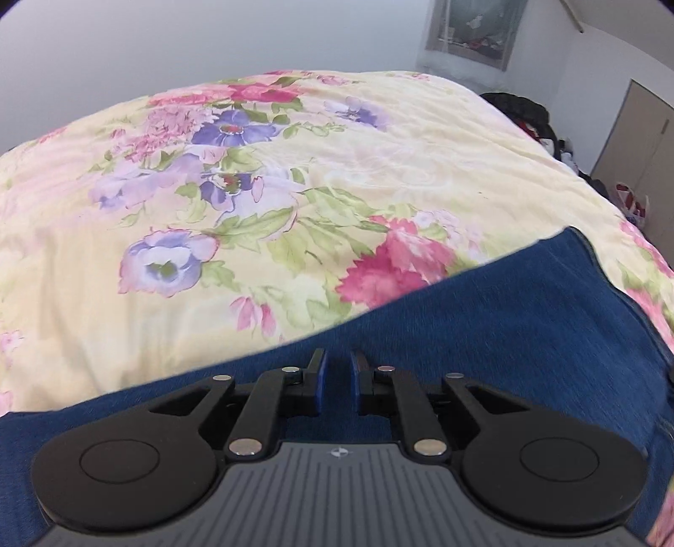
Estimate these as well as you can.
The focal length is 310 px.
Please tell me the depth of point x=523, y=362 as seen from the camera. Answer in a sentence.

The distance between the lens and point x=523, y=362 is 15.9 cm.

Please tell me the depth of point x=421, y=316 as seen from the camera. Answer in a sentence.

The distance between the lens and point x=421, y=316 is 16.9 cm.

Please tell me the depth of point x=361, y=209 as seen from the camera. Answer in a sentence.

The distance between the lens and point x=361, y=209 is 24.9 cm.

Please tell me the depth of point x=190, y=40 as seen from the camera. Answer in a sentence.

The distance between the lens and point x=190, y=40 is 101.0 cm.

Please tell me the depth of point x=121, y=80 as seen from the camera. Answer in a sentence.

The distance between the lens and point x=121, y=80 is 98.3 cm.

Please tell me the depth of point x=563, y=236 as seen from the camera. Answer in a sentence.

The distance between the lens and point x=563, y=236 is 22.1 cm.

